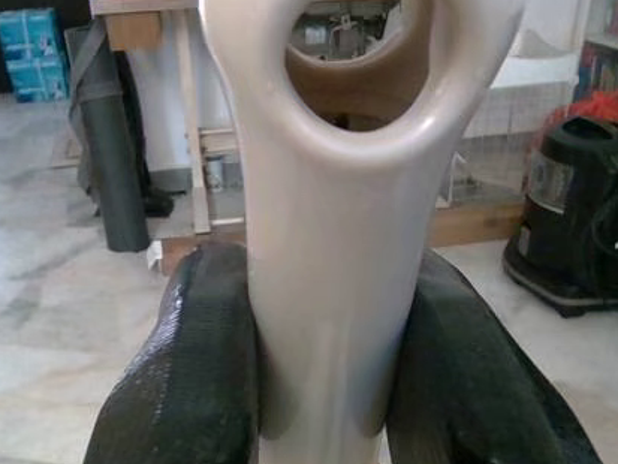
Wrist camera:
Q1. distance camera pixel (45, 418)
A1. 1.113 m

Q2. Could you estimate how far pixel (347, 99) is from the camera?
A2. 0.069 m

Q3. How far does the camera sit from pixel (314, 362)?
A3. 0.075 m

Q4. How far is pixel (490, 331) from where the picture was taken?
A4. 0.074 m

